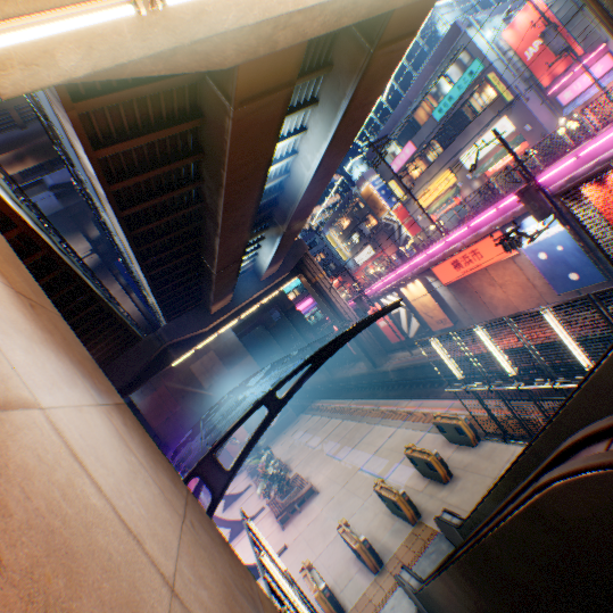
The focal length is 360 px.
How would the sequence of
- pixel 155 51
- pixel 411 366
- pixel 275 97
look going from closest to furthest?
pixel 155 51
pixel 275 97
pixel 411 366

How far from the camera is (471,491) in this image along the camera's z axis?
1293 cm

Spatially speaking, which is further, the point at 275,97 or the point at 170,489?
the point at 275,97

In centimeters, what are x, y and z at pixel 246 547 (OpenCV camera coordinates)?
(-340, 1389, 2214)

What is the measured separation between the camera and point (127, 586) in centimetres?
205

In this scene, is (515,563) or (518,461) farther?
(518,461)

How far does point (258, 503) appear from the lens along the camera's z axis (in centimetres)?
2708

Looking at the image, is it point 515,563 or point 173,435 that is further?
point 173,435

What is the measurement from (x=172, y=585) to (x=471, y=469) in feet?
46.3

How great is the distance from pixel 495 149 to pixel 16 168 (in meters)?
36.0

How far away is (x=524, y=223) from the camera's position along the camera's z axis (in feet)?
57.3

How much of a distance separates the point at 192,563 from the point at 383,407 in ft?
79.7

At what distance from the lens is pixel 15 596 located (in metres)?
1.34

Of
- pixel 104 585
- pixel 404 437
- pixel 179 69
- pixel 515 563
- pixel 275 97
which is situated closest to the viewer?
pixel 104 585

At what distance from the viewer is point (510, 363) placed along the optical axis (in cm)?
1156

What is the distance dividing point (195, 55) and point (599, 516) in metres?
7.76

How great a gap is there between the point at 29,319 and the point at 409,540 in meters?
13.9

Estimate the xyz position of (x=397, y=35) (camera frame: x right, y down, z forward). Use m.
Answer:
(2.98, -8.83, 11.22)

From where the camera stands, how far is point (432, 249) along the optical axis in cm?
2474

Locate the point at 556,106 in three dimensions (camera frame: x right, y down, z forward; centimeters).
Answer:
(1831, -1464, 2484)

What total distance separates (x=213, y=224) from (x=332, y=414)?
22686mm

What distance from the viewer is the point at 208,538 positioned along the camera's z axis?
4401mm

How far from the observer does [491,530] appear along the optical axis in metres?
3.25
